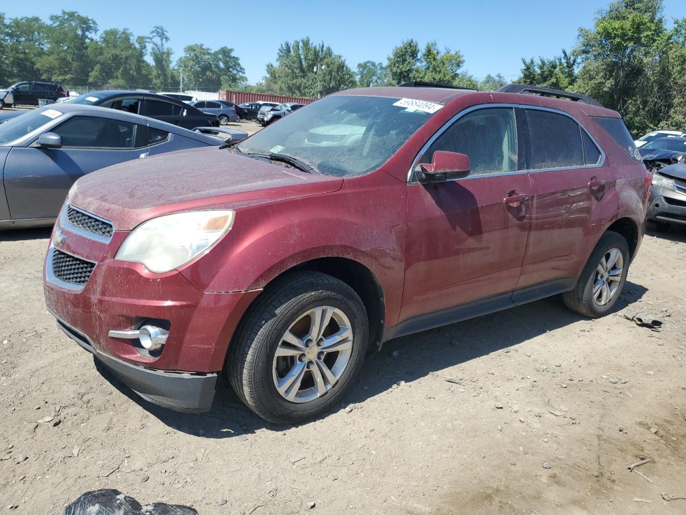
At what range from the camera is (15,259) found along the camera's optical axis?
5148mm

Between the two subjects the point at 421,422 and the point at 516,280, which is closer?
the point at 421,422

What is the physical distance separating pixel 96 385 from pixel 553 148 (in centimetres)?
359

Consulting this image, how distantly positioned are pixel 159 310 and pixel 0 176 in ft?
13.3

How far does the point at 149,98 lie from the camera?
10.4m

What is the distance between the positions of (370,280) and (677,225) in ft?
27.4

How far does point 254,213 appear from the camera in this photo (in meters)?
2.58

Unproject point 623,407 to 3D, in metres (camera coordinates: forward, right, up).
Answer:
(3.54, 1.87, -1.00)

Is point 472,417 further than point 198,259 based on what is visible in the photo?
Yes

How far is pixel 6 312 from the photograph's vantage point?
3994 mm

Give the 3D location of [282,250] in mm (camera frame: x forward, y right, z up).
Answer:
(2602, -295, 35)

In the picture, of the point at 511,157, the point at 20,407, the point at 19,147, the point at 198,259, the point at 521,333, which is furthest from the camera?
the point at 19,147

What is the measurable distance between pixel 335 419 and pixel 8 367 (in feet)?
6.72

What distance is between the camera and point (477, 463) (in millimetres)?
2818

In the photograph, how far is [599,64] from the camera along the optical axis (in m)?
34.5

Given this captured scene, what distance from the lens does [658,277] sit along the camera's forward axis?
672 cm

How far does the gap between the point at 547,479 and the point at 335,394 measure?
3.94 feet

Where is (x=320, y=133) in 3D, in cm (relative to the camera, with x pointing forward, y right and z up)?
(367, -16, 85)

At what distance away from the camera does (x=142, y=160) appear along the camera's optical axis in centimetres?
366

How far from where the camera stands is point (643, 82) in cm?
3400

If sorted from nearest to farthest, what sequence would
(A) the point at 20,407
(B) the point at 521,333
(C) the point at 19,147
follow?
1. (A) the point at 20,407
2. (B) the point at 521,333
3. (C) the point at 19,147

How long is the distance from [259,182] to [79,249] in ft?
3.17

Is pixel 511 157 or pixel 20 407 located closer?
pixel 20 407
